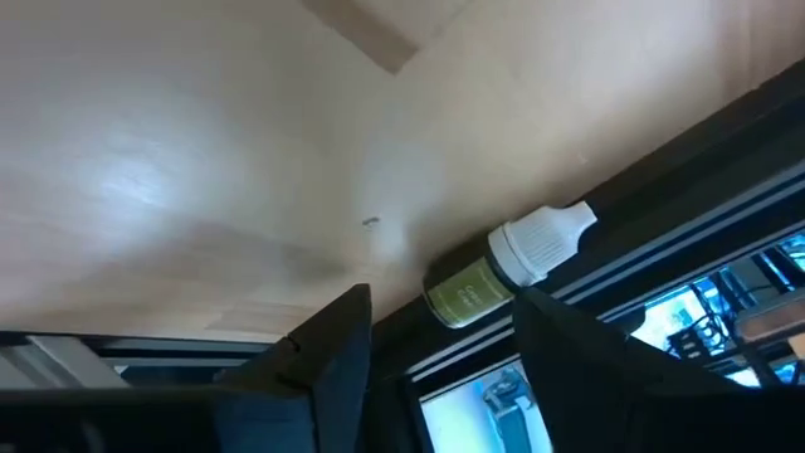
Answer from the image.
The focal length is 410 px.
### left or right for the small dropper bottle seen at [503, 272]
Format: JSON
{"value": "right"}

